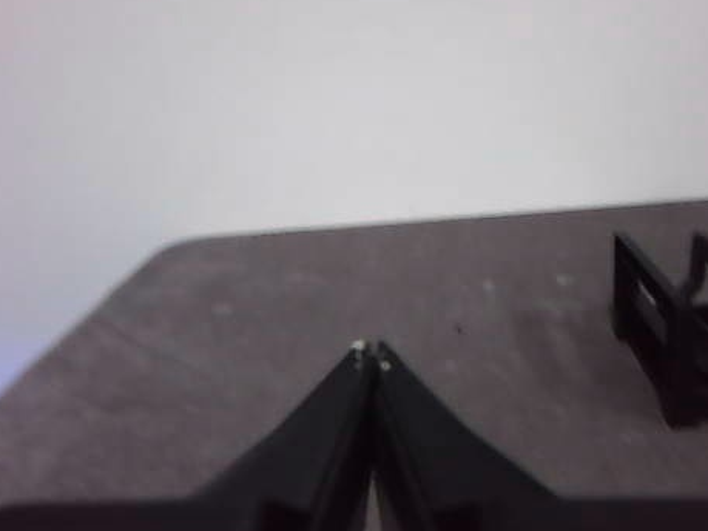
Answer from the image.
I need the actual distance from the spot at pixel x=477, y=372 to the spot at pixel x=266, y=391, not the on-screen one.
15.1 centimeters

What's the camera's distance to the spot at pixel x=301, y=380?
51.8 centimeters

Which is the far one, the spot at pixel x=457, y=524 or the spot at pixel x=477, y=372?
the spot at pixel x=477, y=372

